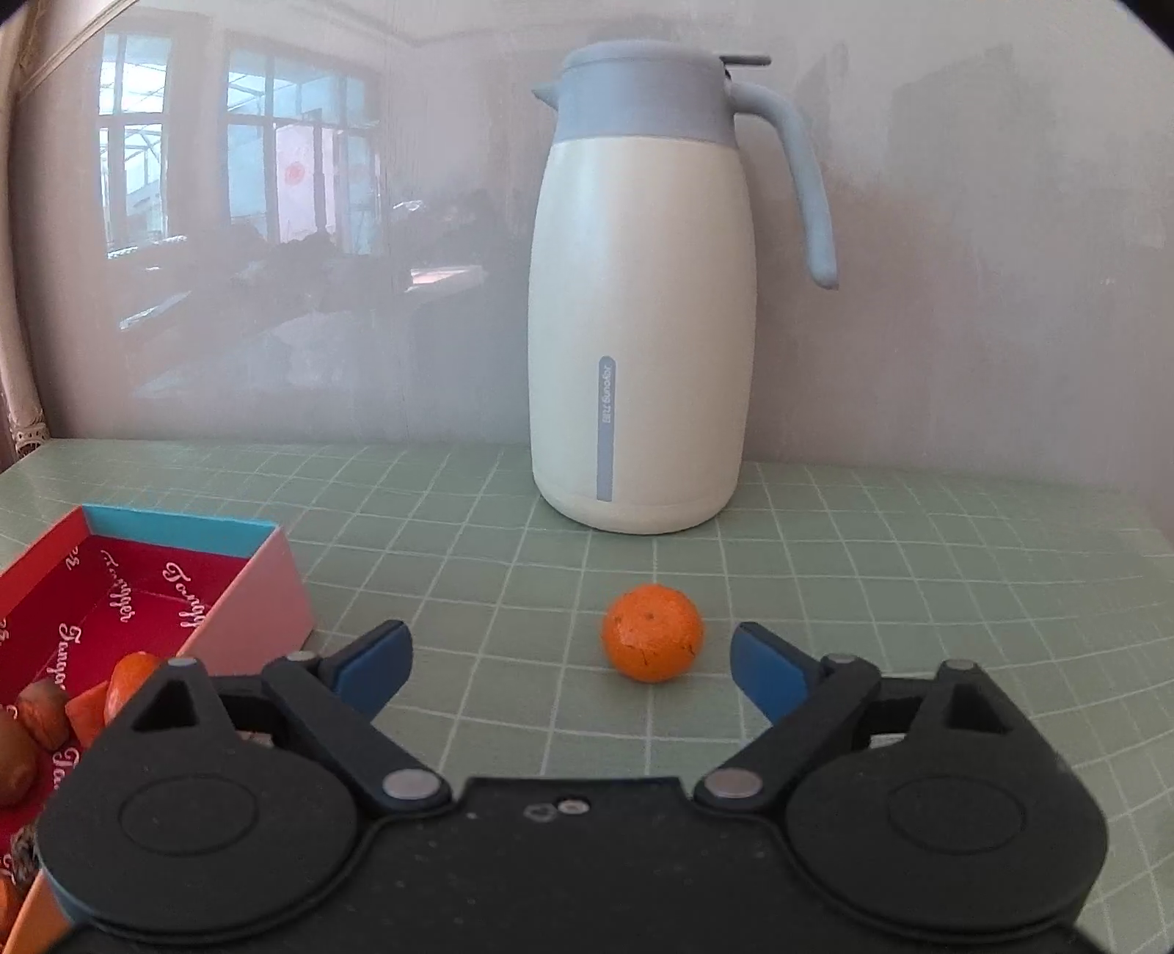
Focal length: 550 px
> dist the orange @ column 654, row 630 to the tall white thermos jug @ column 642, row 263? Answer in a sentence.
The distance of the orange @ column 654, row 630 from the tall white thermos jug @ column 642, row 263 is about 164 millimetres.
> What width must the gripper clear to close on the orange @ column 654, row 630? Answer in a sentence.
Width-wise, the orange @ column 654, row 630 comes in at 39 millimetres.
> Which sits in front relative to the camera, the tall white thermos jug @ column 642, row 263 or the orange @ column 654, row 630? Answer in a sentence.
Measured from the camera, the closer of the tall white thermos jug @ column 642, row 263 and the orange @ column 654, row 630 is the orange.
